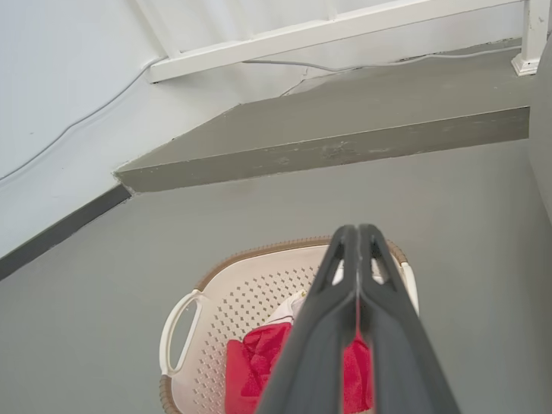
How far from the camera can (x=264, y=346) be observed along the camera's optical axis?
0.496 meters

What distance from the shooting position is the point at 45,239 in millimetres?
1008

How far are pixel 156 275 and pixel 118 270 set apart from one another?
10.8cm

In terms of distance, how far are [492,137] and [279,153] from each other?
44.7 cm

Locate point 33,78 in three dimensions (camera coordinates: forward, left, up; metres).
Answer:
(0.851, 0.496, 0.266)

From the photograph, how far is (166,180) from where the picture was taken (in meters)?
0.991

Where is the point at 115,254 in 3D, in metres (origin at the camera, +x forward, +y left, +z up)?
(0.891, 0.347, -0.103)

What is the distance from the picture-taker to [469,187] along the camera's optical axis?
2.041 ft

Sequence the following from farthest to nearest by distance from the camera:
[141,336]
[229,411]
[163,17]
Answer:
[163,17] > [141,336] > [229,411]

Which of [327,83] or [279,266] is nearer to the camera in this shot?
[279,266]

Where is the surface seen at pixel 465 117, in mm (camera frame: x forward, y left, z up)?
(664, -362, 173)

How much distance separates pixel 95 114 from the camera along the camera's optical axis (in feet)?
3.065

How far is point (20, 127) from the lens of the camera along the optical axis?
884 millimetres

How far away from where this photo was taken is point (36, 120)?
890 millimetres

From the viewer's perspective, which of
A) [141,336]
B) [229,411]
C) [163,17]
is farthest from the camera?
[163,17]

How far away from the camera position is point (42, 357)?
0.744m

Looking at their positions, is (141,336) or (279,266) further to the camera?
(141,336)

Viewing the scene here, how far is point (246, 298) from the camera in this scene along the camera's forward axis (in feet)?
1.812

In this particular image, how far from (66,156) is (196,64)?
371mm

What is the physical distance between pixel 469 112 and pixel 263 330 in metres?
0.542

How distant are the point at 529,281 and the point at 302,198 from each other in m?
0.451

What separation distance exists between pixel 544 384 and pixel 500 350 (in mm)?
58

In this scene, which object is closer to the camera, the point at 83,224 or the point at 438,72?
the point at 438,72
